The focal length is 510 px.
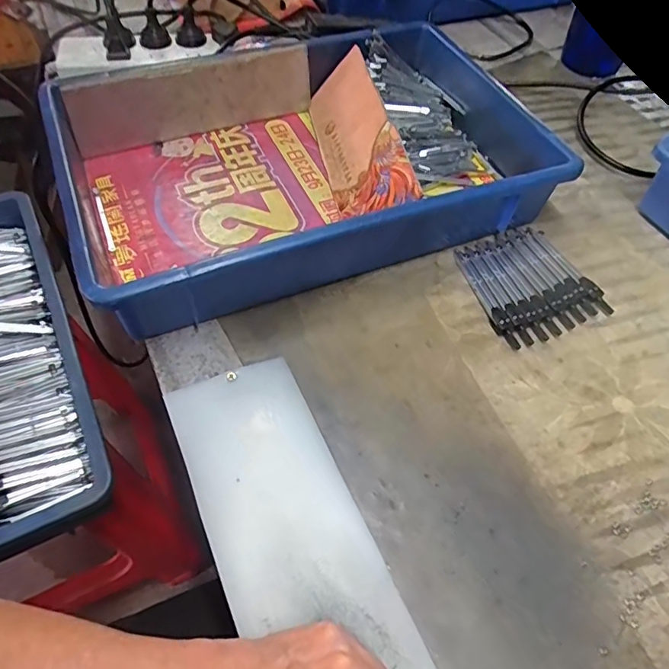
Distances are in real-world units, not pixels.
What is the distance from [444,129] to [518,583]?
44.0 cm

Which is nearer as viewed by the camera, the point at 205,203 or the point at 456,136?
the point at 205,203

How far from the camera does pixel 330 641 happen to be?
252mm

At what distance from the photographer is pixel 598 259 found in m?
0.480

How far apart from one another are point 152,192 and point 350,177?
0.615 ft

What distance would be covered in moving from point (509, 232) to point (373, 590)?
34.3cm

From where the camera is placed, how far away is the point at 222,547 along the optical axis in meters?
0.312

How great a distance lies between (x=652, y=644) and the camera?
0.303 metres

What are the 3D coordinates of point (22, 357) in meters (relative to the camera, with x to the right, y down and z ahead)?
(-0.325, 0.024, 0.529)

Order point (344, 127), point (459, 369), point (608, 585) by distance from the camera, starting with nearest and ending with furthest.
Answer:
point (608, 585)
point (459, 369)
point (344, 127)

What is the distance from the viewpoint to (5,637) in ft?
0.804

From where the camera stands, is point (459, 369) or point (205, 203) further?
point (205, 203)

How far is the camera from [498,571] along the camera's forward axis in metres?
0.322

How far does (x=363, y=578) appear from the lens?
0.306 meters

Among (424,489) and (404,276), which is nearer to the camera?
(424,489)

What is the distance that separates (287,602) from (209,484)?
0.087m

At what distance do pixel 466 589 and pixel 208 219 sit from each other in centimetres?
36.2

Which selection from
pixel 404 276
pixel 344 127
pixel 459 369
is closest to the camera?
pixel 459 369

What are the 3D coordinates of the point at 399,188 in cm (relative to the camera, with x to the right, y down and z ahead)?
(5.5, -12.3, 42.8)

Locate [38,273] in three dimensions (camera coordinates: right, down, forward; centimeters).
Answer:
(-34.5, -7.1, 59.1)

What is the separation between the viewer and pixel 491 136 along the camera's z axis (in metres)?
0.529

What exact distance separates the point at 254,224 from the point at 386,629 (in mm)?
340

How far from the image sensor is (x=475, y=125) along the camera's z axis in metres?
0.544
